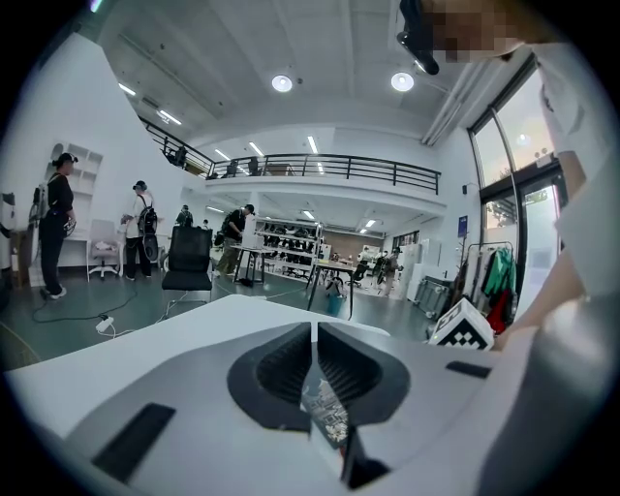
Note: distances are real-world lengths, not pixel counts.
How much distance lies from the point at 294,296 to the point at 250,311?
2.29 meters

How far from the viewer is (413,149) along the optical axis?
10.892ft

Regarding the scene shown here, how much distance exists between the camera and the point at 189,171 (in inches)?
160.55

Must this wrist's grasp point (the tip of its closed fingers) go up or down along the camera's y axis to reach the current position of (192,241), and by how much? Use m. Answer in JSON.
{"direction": "up", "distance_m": 0.139}

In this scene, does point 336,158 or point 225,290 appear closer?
point 225,290

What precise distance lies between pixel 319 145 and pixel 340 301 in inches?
254.55

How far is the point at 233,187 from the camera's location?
4.20 meters

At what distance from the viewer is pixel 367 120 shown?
135.56 inches

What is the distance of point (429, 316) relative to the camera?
2244 mm

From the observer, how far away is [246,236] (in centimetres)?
259.4

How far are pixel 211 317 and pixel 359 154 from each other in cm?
474.2

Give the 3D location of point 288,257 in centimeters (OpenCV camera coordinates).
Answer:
(-79.3, 27.5, 474.4)

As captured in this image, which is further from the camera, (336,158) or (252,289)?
(336,158)

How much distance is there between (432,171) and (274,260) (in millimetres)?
5439

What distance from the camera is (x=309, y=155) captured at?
3860 millimetres

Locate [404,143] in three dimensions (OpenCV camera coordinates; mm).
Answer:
(2759, -3156, 3372)

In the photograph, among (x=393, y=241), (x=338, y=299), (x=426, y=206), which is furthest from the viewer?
(x=393, y=241)

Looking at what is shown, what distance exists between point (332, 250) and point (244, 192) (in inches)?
174.09

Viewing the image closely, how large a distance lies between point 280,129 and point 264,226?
3504mm

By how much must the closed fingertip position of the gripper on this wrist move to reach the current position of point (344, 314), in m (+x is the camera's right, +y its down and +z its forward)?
(0.516, 1.020, 2.126)

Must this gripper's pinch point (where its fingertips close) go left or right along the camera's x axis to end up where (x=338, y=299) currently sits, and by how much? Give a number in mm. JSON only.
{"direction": "right", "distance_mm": 395}

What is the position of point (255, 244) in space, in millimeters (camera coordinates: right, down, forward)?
(-1081, -82, 2654)

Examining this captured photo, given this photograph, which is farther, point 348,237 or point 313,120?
point 348,237

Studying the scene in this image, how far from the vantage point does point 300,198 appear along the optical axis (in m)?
4.24

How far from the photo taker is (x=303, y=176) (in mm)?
3673

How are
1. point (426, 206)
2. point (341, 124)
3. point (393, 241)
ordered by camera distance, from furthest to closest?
point (393, 241), point (341, 124), point (426, 206)

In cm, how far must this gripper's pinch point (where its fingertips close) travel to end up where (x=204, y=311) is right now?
46.3
